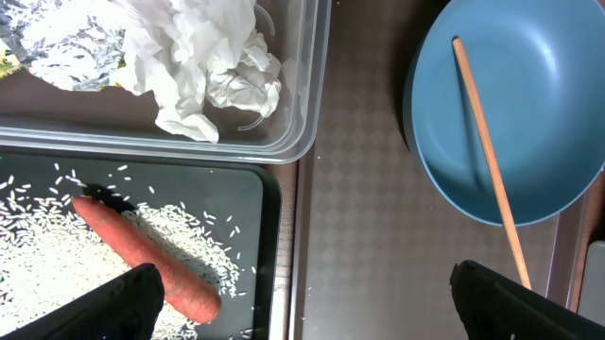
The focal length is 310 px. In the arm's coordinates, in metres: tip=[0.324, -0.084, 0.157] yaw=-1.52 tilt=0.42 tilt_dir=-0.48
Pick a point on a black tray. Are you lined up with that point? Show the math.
Black tray: at (225, 189)
Spot straight below the gripper: (258, 192)
Error right in the picture: about -0.027 m
Error up in the picture: about 0.002 m
Picture right, in the arm's axes = (cos(yaw), sin(yaw)) = (cos(-1.52), sin(-1.52)) = (0.051, -0.999)
Picture up, in the arm's axes = (-sin(yaw), cos(yaw)) = (0.999, 0.051)
Move = error right * picture right + error up * picture up = -0.027 * (0.051, -0.999) + 0.002 * (0.999, 0.051) = (0.001, 0.027) m
Goal = tip + move = (0.324, -0.084) + (0.001, 0.027) = (0.325, -0.057) m
Length of the move = sqrt(0.001^2 + 0.027^2) = 0.027 m
Lined up (within 0.02 m)? 0.027 >= 0.02, so no
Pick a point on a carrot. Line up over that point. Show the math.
Carrot: at (192, 297)
Spot straight below the gripper: (258, 192)
Error right in the picture: about -0.052 m
Error up in the picture: about -0.073 m
Picture right, in the arm's axes = (cos(yaw), sin(yaw)) = (cos(-1.52), sin(-1.52)) = (0.051, -0.999)
Picture up, in the arm's axes = (-sin(yaw), cos(yaw)) = (0.999, 0.051)
Move = error right * picture right + error up * picture up = -0.052 * (0.051, -0.999) + (-0.073) * (0.999, 0.051) = (-0.076, 0.048) m
Goal = tip + move = (0.324, -0.084) + (-0.076, 0.048) = (0.248, -0.036) m
Length of the move = sqrt((-0.076)^2 + 0.048^2) = 0.090 m
Already lined up (within 0.02 m)? 0.090 >= 0.02, so no
